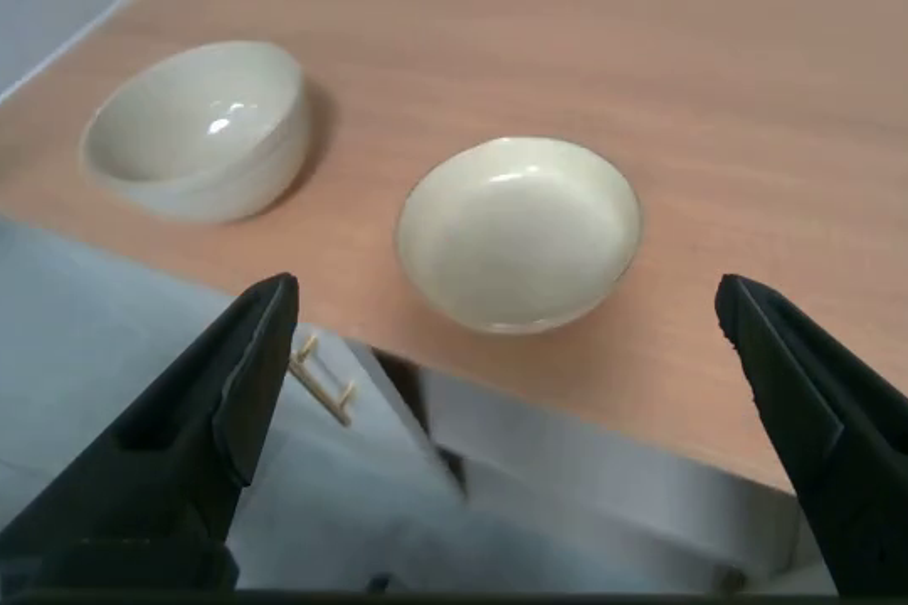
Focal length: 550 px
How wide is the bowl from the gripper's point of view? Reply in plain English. That'd be about 14.0 cm.
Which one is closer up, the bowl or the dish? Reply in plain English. The dish.
